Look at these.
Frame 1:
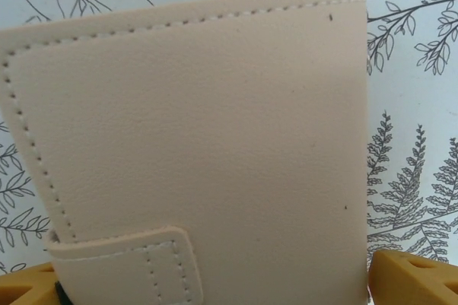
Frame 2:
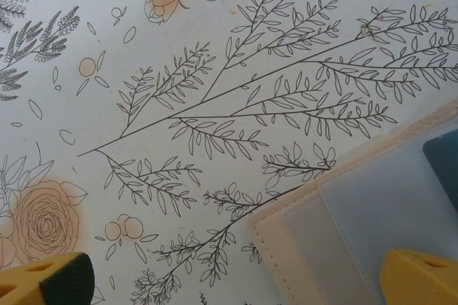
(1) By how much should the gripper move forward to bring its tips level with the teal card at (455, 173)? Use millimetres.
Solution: 13 mm ahead.
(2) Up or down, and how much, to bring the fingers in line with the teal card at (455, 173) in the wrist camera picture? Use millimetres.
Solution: Should be 26 mm up.
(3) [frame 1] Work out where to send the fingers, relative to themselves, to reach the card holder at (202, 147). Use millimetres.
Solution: Go 7 mm left, 47 mm up and 14 mm back.
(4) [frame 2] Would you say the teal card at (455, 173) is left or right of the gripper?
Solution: Easy: right.
